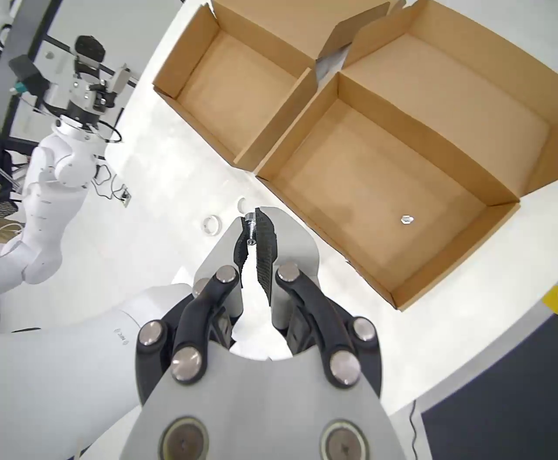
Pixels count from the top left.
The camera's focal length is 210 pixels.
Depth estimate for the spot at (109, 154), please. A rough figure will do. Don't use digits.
Six hundred fourteen millimetres
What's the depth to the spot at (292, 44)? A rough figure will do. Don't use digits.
Three hundred fifty millimetres
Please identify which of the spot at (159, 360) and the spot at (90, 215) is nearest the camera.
The spot at (159, 360)
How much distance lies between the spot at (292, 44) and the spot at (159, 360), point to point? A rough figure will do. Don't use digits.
Four hundred sixty-five millimetres
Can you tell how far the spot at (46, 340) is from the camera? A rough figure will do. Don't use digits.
Three hundred thirty-four millimetres
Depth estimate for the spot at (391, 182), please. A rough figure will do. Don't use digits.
Three hundred forty-six millimetres
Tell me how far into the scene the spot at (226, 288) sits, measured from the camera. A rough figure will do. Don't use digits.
Eighty-two millimetres
